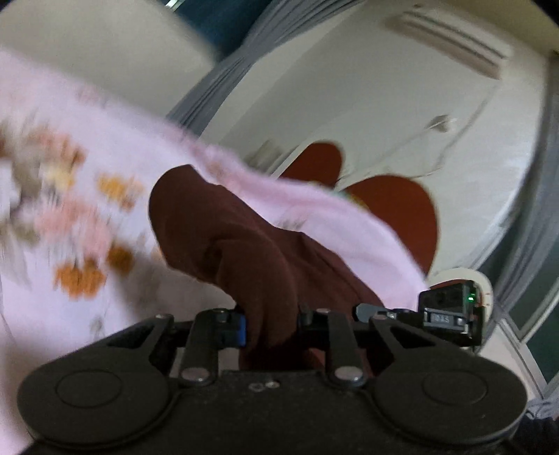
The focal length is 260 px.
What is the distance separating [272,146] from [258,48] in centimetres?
74.1

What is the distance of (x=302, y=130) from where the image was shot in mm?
1610

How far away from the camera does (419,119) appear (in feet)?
4.061

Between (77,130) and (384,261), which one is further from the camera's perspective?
(384,261)

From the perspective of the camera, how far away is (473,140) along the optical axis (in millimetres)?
1052

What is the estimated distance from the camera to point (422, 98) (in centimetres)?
124.1

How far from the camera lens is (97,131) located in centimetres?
44.1

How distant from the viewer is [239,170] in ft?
2.881

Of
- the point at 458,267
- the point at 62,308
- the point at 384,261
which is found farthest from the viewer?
the point at 458,267

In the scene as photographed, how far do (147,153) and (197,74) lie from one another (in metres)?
1.279

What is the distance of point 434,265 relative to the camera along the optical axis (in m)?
1.058

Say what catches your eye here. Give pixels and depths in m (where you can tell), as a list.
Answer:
- maroon garment [223, 231]
- floral bedsheet [70, 175]: 0.287 m

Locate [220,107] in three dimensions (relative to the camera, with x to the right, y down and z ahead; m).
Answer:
(-0.389, -0.960, 1.737)

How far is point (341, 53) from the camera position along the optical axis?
158.7cm

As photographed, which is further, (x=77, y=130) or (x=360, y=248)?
(x=360, y=248)

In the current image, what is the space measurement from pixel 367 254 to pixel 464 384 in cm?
71.1

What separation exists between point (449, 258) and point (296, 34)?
1820 mm

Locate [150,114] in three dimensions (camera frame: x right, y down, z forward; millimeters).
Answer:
(-810, -813, 1444)
